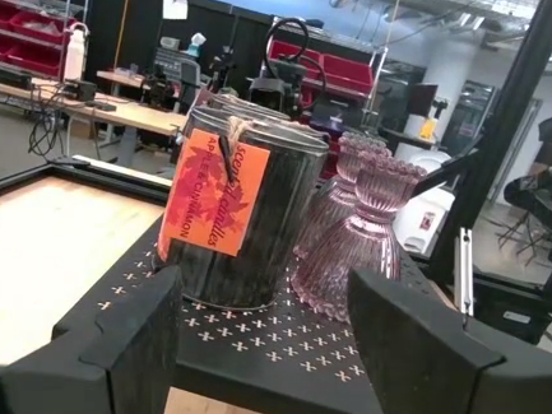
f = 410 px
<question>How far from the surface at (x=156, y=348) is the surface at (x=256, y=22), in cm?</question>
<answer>429.8 centimetres</answer>
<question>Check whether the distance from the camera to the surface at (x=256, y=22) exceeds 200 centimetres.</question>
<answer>yes</answer>
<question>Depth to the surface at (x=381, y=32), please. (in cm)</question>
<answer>429.6 centimetres</answer>
